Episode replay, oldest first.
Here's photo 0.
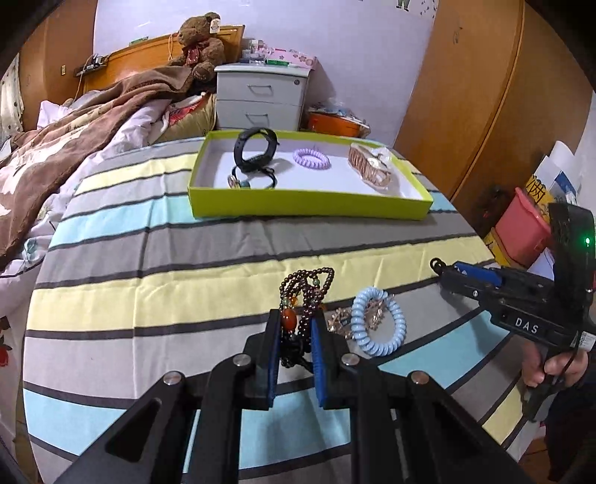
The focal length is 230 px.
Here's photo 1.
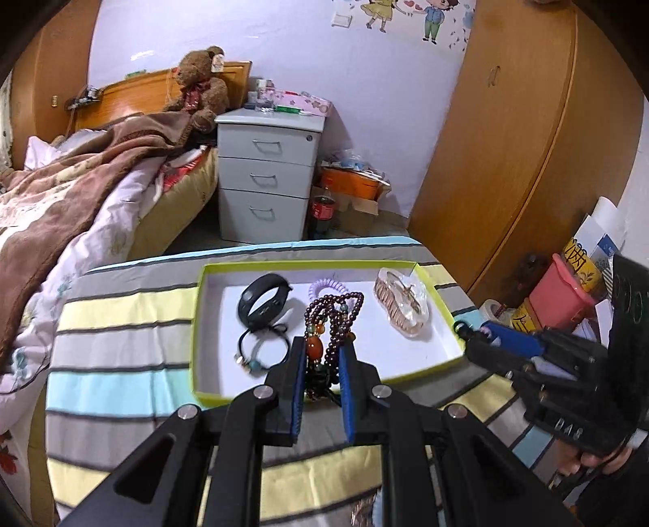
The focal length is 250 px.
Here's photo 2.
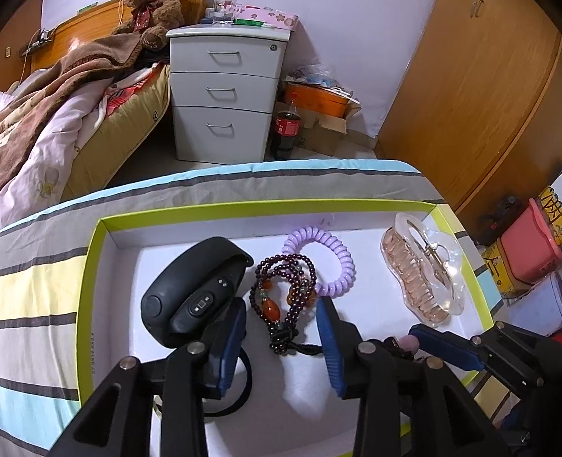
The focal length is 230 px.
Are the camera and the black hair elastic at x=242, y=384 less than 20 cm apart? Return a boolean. true
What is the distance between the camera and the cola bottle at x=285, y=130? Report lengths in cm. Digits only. 90.8
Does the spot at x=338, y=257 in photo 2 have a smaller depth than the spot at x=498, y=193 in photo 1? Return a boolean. true
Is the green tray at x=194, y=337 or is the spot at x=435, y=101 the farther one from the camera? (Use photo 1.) spot at x=435, y=101
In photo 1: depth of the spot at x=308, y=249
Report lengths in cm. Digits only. 35.6
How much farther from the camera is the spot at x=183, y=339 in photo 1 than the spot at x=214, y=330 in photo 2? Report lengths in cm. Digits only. 13.6
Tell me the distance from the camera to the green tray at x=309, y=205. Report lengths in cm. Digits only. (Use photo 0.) 21.6
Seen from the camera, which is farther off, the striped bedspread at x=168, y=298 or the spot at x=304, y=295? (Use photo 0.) striped bedspread at x=168, y=298
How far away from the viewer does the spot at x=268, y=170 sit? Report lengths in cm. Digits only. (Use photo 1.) 87.6
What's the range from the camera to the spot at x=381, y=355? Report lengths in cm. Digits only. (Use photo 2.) 6.8
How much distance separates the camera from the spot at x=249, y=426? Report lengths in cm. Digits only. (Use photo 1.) 6.2
